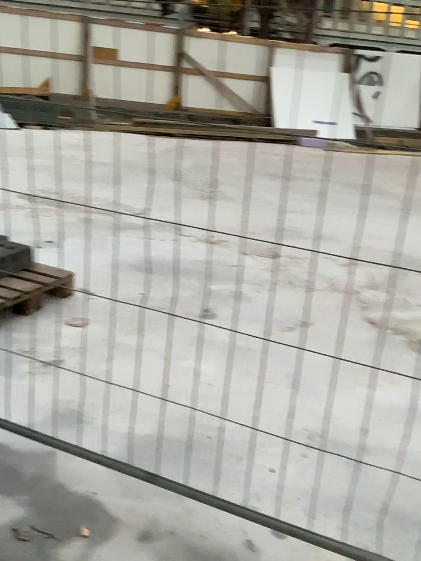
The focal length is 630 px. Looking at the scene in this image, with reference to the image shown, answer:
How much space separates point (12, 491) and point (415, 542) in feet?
4.58

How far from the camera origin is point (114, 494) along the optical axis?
7.31 feet

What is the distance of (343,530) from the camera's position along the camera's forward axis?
2168mm

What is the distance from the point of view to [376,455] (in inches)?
104

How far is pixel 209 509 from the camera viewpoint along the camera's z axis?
2189 mm

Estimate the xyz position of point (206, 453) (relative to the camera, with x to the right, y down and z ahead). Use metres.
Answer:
(-0.02, 0.70, 2.54)

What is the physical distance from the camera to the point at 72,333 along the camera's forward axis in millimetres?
3536

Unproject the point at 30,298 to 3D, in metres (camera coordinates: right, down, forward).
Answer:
(-1.08, 0.11, 3.81)

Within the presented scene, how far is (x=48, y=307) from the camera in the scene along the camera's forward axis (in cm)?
388

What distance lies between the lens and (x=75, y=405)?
110 inches

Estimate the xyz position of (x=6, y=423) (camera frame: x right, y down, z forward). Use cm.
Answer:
(-81, 57, 252)

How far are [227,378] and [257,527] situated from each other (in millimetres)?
1063

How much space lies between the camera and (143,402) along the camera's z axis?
287 centimetres

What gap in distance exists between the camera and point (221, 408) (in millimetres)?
2863
